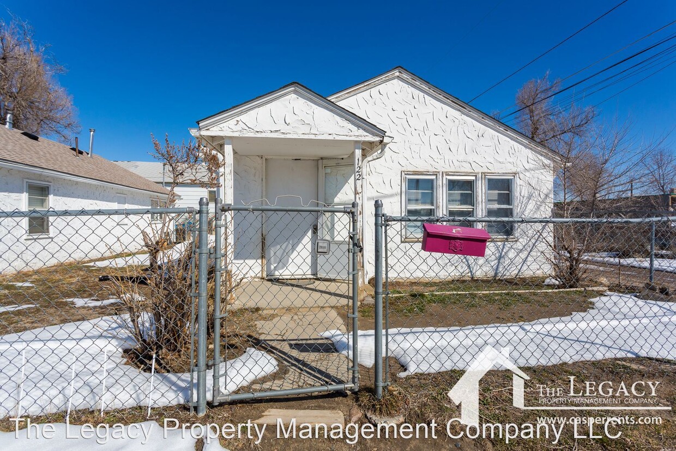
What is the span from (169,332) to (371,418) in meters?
1.96

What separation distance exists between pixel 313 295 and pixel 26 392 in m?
3.56

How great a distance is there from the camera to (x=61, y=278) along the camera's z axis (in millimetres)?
7277

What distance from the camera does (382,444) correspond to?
2014mm

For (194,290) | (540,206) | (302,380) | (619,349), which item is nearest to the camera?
(194,290)

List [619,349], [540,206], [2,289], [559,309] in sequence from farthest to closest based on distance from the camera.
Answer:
1. [540,206]
2. [2,289]
3. [559,309]
4. [619,349]

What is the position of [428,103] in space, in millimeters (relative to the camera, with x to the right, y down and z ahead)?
(2131, -2885, 7297)

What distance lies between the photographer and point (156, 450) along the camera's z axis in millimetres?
1869

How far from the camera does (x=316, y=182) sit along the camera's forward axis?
6.78m

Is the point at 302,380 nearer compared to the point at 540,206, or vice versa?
the point at 302,380

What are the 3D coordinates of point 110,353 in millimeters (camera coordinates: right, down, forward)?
(-2200, 1236, 2992)

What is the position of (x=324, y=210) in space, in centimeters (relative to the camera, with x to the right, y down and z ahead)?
(-10, -11, 226)

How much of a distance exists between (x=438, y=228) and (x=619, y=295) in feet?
18.3

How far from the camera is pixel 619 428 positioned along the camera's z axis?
2.16m

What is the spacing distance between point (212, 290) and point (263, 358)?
88 centimetres

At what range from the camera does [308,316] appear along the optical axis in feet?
14.8

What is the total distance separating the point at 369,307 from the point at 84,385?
370 cm

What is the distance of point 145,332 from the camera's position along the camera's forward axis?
3023mm

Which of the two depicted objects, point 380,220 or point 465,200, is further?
point 465,200

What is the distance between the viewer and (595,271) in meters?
7.25

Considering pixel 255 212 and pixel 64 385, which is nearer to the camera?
pixel 64 385

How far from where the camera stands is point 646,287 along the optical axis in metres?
5.91

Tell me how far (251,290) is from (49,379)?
3.17 m
